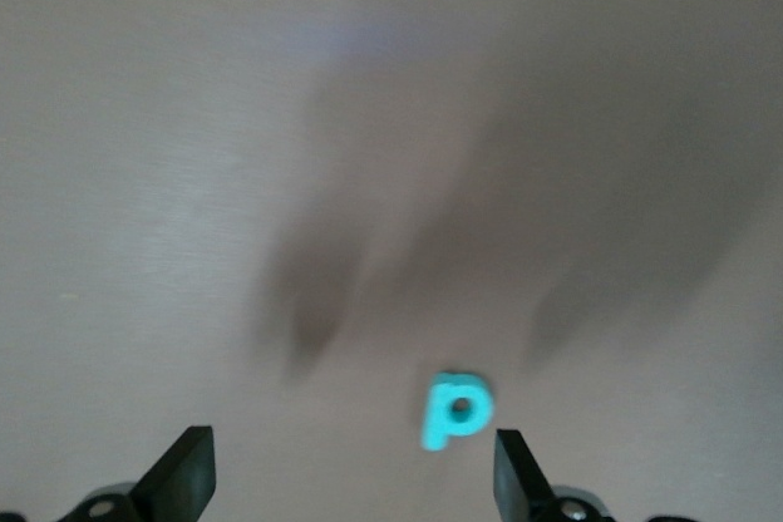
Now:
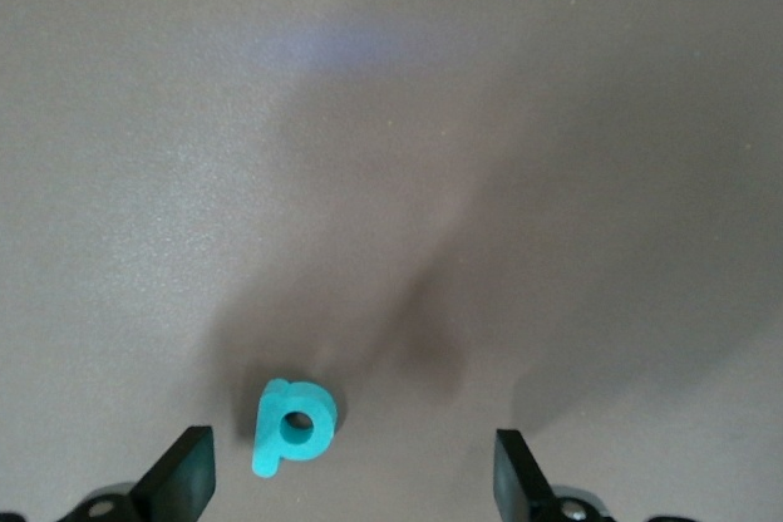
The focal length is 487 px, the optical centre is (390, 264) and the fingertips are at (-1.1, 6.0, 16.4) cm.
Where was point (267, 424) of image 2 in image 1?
[437, 408]
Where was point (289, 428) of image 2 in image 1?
[451, 411]
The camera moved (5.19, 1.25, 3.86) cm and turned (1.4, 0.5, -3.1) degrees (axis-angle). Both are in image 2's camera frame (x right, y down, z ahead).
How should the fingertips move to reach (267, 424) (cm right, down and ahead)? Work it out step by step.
Match in image 1: (437, 408)
Lens distortion: small
With the camera's turn undone = (437, 408) rotated by (-1.4, -0.5, 3.1) degrees = (425, 423)
Parallax in x = 425 - 267 = 158 px
Pixels from centre = 425 - 390 = 35 px
Depth = (focal length × move right - pixels from centre × move ahead) / parallax = (487 × 5.19 - 35 × 3.86) / 158 = (2527.53 - 135.1) / 158 = 2392.43 / 158 = 15.1 cm
Right of the camera = (x - centre x) × depth / focal length = (267 - 390) × 15.1 / 487 = -3.8 cm
Down from the camera = (y - centre y) × depth / focal length = (424 - 264) × 15.1 / 487 = 5.0 cm
From the fingertips = (right, down, depth) - fingertips = (-3.8, 5.0, 15.1) - (-1.1, 6.0, 16.4) = (-2.7, -1.0, -1.3) cm
Between the fingers? maybe
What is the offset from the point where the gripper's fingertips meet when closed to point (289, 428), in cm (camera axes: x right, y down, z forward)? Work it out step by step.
Match in image 1: (451, 411)
Lens distortion: small
With the camera's turn undone = (451, 411) rotated by (-1.4, -0.5, 3.1) degrees = (439, 427)
Parallax in x = 439 - 289 = 150 px
Pixels from centre = 439 - 390 = 49 px
Depth = (focal length × move right - pixels from centre × move ahead) / parallax = (487 × 5.19 - 49 × 3.86) / 150 = (2527.53 - 189.14) / 150 = 2338.39 / 150 = 15.6 cm
Right of the camera = (x - centre x) × depth / focal length = (289 - 390) × 15.6 / 487 = -3.2 cm
Down from the camera = (y - centre y) × depth / focal length = (428 - 264) × 15.6 / 487 = 5.3 cm
From the fingertips = (right, down, depth) - fingertips = (-3.2, 5.3, 15.6) - (-1.1, 6.0, 16.4) = (-2.1, -0.7, -0.8) cm
Between the fingers? maybe
